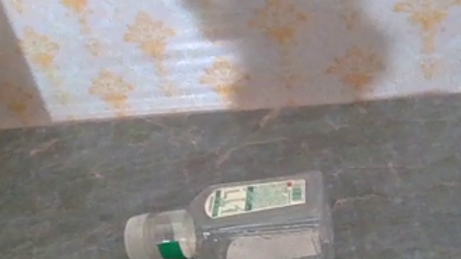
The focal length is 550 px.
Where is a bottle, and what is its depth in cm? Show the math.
Pixel: (238, 227)
Edges: (125, 244), (330, 215)
Apparent size = sqrt((330 - 125)**2 + (244 - 215)**2) = 207 px
True size ~ 16.2 cm
Depth = focal length * true size / apparent size = 550 * 16.2 / 207 = 43.0 cm
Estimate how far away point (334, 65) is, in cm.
56.7
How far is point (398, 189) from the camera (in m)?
0.467
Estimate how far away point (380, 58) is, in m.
0.552
